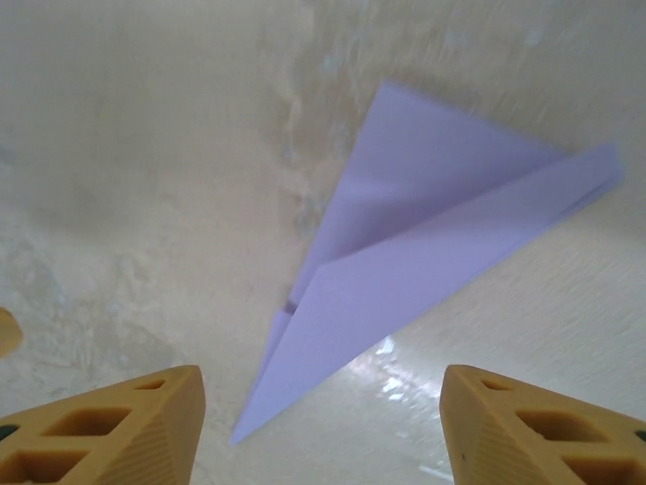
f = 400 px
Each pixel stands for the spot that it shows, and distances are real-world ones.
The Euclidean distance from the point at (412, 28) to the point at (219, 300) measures 151 mm.
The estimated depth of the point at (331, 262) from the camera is 175 mm.
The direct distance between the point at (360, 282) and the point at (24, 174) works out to 237 mm.
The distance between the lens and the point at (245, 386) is 207 mm.
